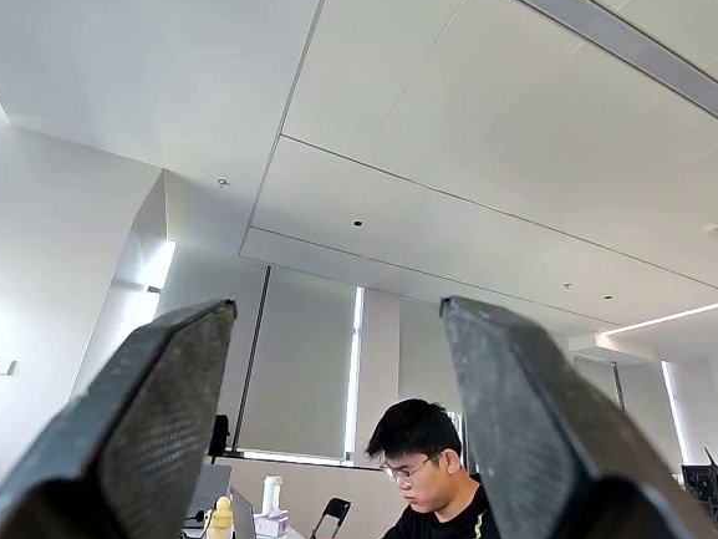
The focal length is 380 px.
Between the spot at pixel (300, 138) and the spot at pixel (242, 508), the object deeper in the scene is the spot at pixel (300, 138).
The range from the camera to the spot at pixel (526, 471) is 2.5 inches.
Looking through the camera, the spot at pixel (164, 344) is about 2.7 inches away.
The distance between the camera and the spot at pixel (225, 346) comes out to 3.7 inches.
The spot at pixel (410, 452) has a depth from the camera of 35.1 inches.
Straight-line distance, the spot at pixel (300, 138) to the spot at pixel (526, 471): 83.4 inches.
